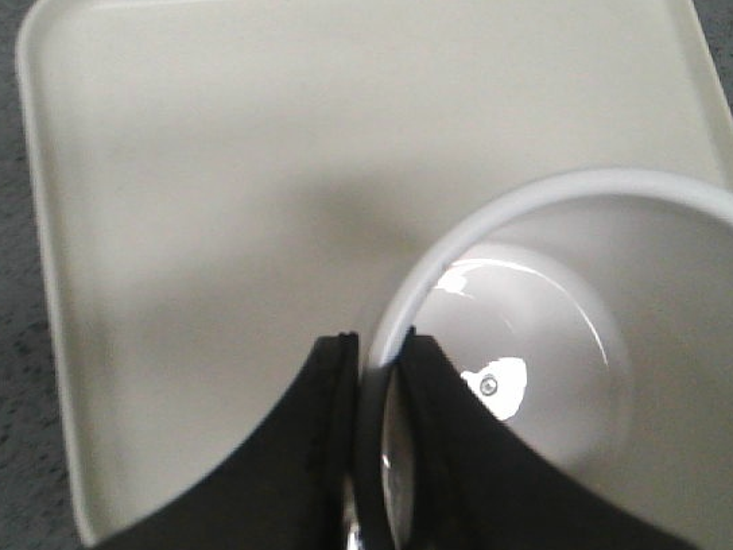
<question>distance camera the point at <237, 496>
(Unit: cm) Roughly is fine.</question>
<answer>around 7 centimetres</answer>
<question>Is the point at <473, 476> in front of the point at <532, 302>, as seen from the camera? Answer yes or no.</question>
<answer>yes</answer>
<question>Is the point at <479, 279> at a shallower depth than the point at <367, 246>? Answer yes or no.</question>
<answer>yes</answer>
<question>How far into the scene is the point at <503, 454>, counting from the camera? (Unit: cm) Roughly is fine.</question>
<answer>around 8 centimetres</answer>
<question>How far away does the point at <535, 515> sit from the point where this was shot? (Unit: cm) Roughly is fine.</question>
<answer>around 6 centimetres</answer>
